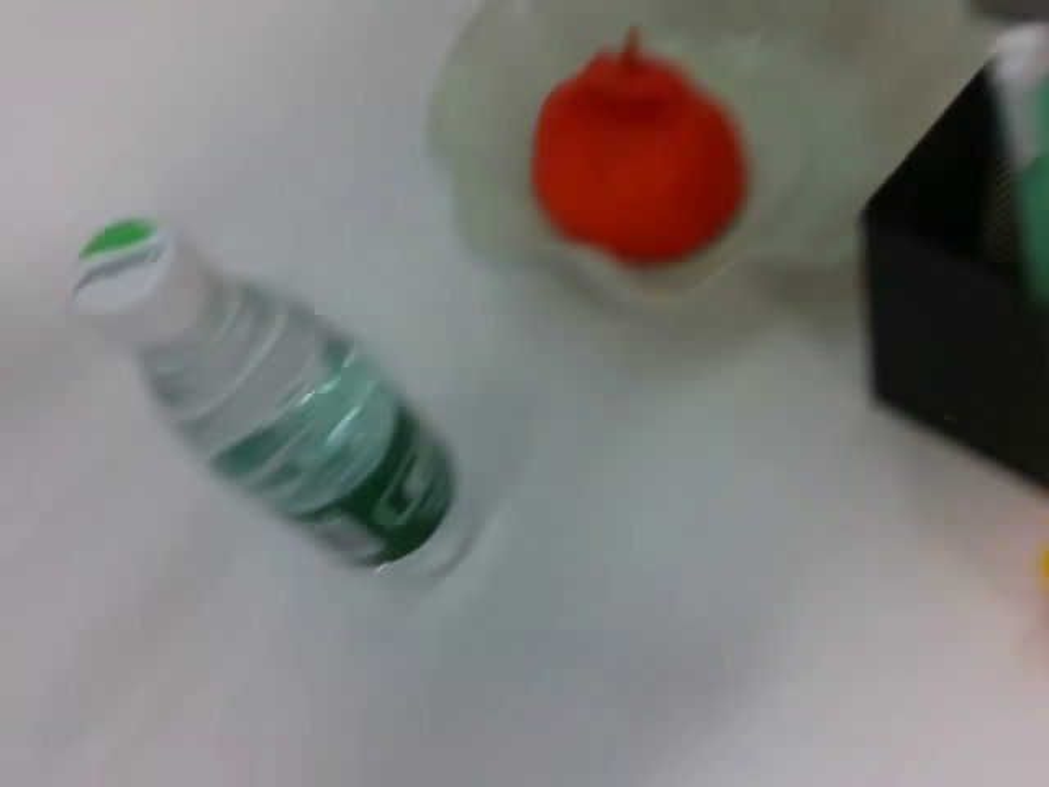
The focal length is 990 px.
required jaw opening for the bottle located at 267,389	2.2 inches
